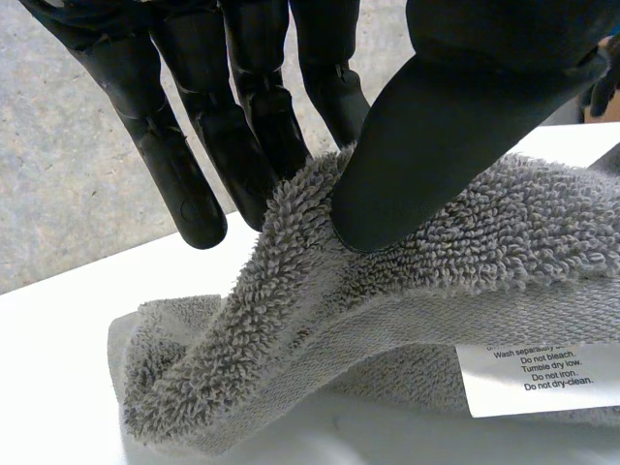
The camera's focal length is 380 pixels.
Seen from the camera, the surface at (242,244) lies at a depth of 22.0 inches.
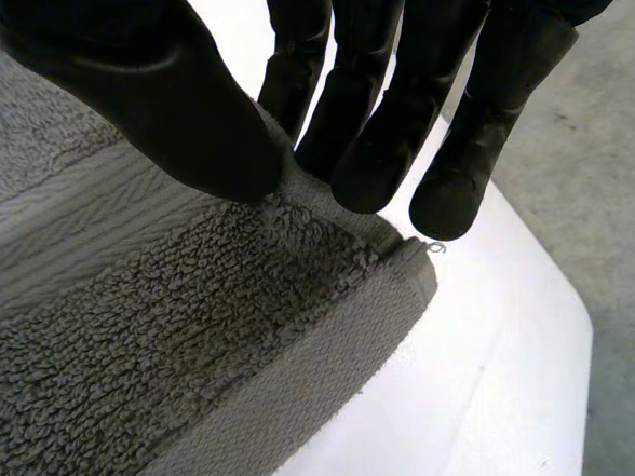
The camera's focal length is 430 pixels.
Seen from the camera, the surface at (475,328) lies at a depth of 14.0 inches.
